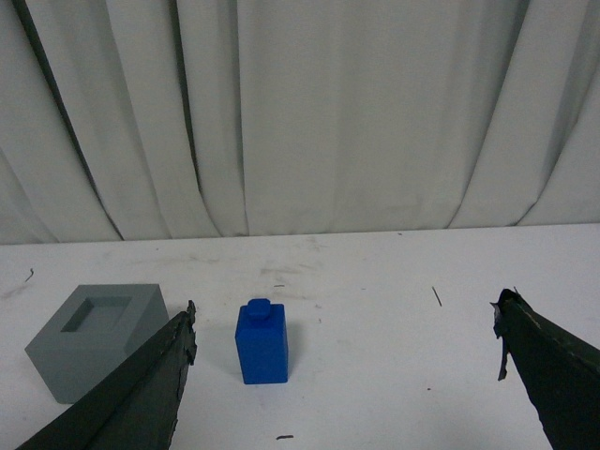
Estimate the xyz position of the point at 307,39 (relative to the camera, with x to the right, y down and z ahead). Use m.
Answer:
(0.008, -0.226, 0.443)

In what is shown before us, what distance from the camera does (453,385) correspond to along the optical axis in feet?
1.222

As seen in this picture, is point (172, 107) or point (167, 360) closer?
point (167, 360)

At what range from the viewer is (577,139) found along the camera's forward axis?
519 mm

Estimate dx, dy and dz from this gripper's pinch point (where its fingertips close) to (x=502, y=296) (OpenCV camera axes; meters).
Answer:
(0.049, -0.004, 0.003)

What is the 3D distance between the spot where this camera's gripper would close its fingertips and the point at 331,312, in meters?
0.379

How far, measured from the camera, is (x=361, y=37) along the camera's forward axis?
17.43 inches

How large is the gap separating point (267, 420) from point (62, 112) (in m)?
0.466

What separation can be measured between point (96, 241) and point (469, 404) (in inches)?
23.28

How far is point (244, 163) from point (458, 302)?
0.344m

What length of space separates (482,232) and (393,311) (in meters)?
0.259

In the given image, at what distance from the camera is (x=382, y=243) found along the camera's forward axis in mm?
599

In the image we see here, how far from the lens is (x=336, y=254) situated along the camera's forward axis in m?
0.574

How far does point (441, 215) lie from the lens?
605 mm

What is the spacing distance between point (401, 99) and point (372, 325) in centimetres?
29.0

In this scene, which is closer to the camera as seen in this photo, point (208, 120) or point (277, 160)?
point (208, 120)

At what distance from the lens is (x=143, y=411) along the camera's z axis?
0.075 m

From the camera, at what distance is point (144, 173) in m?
0.542

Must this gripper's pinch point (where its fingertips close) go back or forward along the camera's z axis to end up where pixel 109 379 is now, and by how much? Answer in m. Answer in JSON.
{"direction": "back", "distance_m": 0.027}

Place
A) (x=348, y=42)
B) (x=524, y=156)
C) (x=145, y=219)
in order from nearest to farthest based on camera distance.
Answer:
(x=348, y=42) → (x=524, y=156) → (x=145, y=219)

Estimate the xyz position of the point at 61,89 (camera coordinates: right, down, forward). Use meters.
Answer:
(-0.292, -0.171, 0.452)

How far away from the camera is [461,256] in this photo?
564 millimetres

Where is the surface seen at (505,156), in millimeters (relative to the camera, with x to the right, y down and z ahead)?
(293, -105, 529)

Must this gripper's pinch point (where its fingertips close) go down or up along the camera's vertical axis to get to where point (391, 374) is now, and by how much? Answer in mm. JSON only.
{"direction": "down", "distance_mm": 128}

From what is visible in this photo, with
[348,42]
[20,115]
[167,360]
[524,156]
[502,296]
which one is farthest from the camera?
[524,156]

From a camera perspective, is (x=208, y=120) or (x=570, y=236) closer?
(x=208, y=120)

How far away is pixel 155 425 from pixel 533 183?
630 mm
